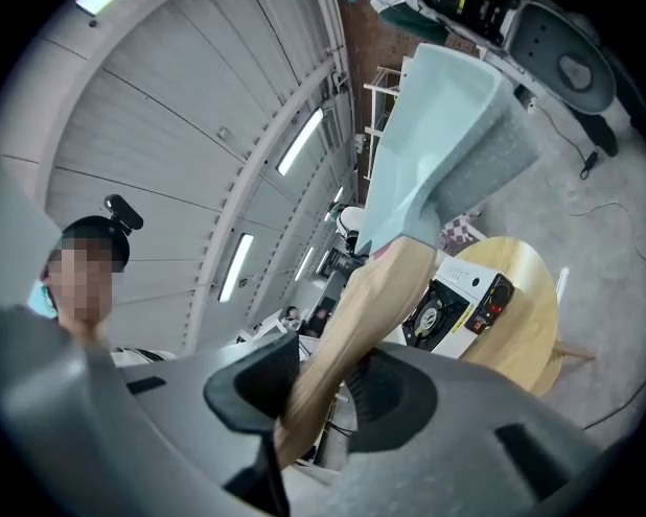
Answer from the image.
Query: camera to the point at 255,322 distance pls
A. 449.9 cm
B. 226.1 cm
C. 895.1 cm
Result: A
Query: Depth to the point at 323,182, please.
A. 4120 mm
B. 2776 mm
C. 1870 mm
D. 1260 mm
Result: A
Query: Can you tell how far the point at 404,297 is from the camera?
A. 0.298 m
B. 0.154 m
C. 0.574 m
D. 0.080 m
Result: D
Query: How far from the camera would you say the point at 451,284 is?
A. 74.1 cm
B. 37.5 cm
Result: B
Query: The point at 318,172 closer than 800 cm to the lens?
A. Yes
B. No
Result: A
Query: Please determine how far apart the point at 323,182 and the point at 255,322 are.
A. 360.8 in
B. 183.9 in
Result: B
